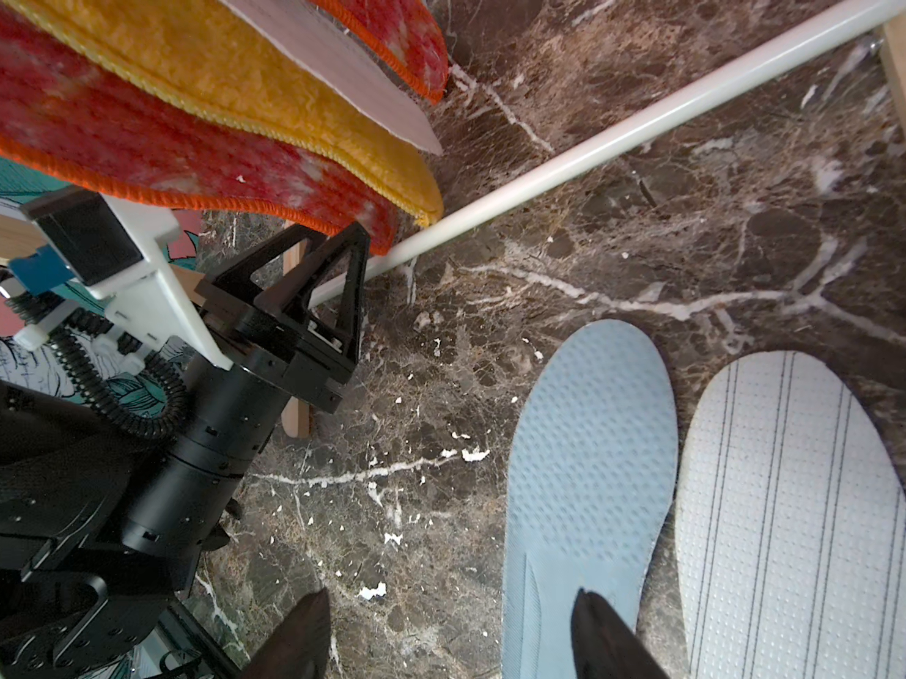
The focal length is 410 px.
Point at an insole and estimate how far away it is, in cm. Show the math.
Location: (592, 459)
Endpoints: (507, 525), (659, 531)
Apparent span = sqrt((659 - 507)^2 + (531 - 525)^2) = 152 px
Real span ≈ 7.6 cm
Depth = focal length * real span / apparent span = 410 * 7.6 / 152 = 20.5 cm
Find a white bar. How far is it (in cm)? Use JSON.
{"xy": [840, 24], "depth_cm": 15.3}
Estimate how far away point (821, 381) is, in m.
0.160
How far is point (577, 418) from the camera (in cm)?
22.0
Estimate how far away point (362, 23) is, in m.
0.235
